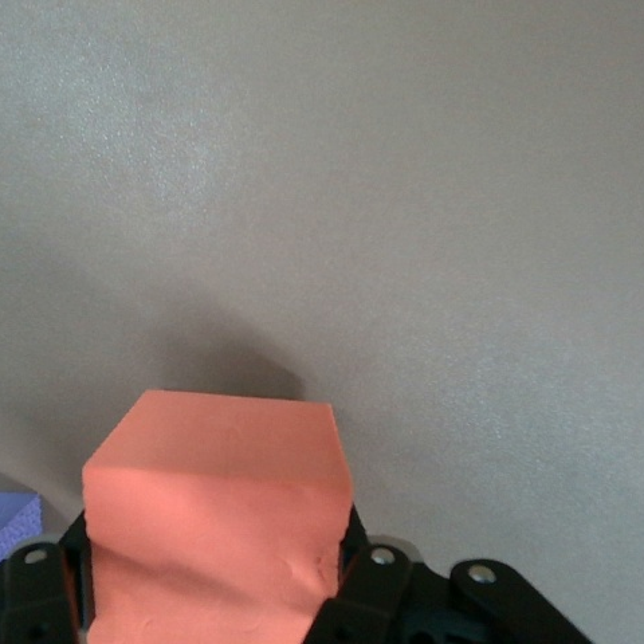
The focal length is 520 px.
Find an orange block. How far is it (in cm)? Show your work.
Pixel: (218, 495)
Endpoints: (86, 517), (348, 517)
Apparent span = 348 - 86 = 262 px
Real span: about 6.1 cm
Distance = focal length * real span / apparent span = 520 * 6.1 / 262 = 12.1 cm
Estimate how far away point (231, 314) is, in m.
0.185
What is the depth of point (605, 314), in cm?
18.2
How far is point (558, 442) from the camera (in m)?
0.189
